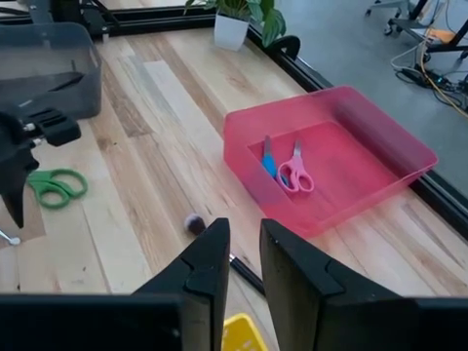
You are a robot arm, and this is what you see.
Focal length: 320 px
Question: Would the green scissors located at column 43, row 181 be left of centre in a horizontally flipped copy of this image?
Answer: no

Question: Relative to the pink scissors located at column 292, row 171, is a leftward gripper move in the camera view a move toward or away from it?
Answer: away from

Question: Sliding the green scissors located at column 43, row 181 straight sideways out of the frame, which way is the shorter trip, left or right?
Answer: left

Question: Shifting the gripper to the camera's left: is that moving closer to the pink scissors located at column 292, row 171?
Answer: no

